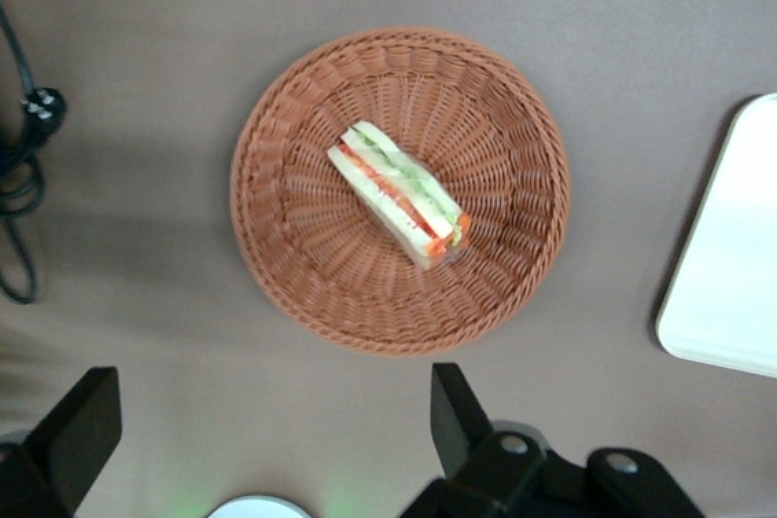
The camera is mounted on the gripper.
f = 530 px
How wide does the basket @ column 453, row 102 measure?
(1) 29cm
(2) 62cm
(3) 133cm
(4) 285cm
1
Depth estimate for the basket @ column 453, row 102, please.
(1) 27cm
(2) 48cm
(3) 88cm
2
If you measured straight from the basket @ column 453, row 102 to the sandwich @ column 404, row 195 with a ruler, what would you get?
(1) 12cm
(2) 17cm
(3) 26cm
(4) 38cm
1
